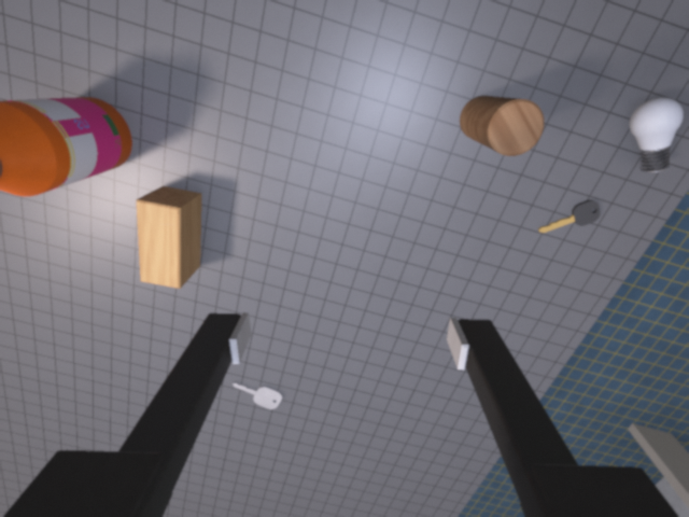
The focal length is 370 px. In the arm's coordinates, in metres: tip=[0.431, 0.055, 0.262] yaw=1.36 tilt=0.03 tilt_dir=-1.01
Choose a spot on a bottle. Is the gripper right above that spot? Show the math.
Bottle: at (58, 142)
Spot straight below the gripper: (356, 190)
Error right in the picture ~ -0.178 m
Error up in the picture ~ 0.044 m
Picture right, in the arm's axes = (cos(yaw), sin(yaw)) = (cos(1.36), sin(1.36)) = (0.209, 0.978)
Picture up, in the arm's axes = (-sin(yaw), cos(yaw)) = (-0.978, 0.209)
Move = error right * picture right + error up * picture up = -0.178 * (0.209, 0.978) + 0.044 * (-0.978, 0.209) = (-0.080, -0.165) m
New position = tip + move = (0.431, 0.055) + (-0.080, -0.165) = (0.351, -0.110) m
Length of the move = sqrt((-0.080)**2 + (-0.165)**2) = 0.183 m
Lined up (within 0.02 m)? 0.183 >= 0.02, so no
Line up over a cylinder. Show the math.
Cylinder: at (503, 123)
Spot straight below the gripper: (356, 190)
Error right in the picture ~ 0.081 m
Error up in the picture ~ 0.059 m
Picture right, in the arm's axes = (cos(yaw), sin(yaw)) = (cos(1.36), sin(1.36)) = (0.209, 0.978)
Picture up, in the arm's axes = (-sin(yaw), cos(yaw)) = (-0.978, 0.209)
Move = error right * picture right + error up * picture up = 0.081 * (0.209, 0.978) + 0.059 * (-0.978, 0.209) = (-0.041, 0.092) m
New position = tip + move = (0.431, 0.055) + (-0.041, 0.092) = (0.390, 0.147) m
Length of the move = sqrt((-0.041)**2 + 0.092**2) = 0.101 m
Lined up before the move (within 0.02 m)? 0.101 >= 0.02, so no
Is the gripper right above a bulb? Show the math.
Bulb: at (656, 131)
Spot straight below the gripper: (356, 190)
Error right in the picture ~ 0.200 m
Error up in the picture ~ 0.052 m
Picture right, in the arm's axes = (cos(yaw), sin(yaw)) = (cos(1.36), sin(1.36)) = (0.209, 0.978)
Picture up, in the arm's axes = (-sin(yaw), cos(yaw)) = (-0.978, 0.209)
Move = error right * picture right + error up * picture up = 0.200 * (0.209, 0.978) + 0.052 * (-0.978, 0.209) = (-0.009, 0.206) m
New position = tip + move = (0.431, 0.055) + (-0.009, 0.206) = (0.422, 0.261) m
Length of the move = sqrt((-0.009)**2 + 0.206**2) = 0.206 m
Lined up (within 0.02 m)? 0.206 >= 0.02, so no
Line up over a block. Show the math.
Block: at (169, 236)
Spot straight below the gripper: (356, 190)
Error right in the picture ~ -0.139 m
Error up in the picture ~ -0.028 m
Picture right, in the arm's axes = (cos(yaw), sin(yaw)) = (cos(1.36), sin(1.36)) = (0.209, 0.978)
Picture up, in the arm's axes = (-sin(yaw), cos(yaw)) = (-0.978, 0.209)
Move = error right * picture right + error up * picture up = -0.139 * (0.209, 0.978) + (-0.028) * (-0.978, 0.209) = (-0.002, -0.142) m
New position = tip + move = (0.431, 0.055) + (-0.002, -0.142) = (0.429, -0.087) m
Length of the move = sqrt((-0.002)**2 + (-0.142)**2) = 0.142 m
Lined up before the move (within 0.02 m)? 0.142 >= 0.02, so no
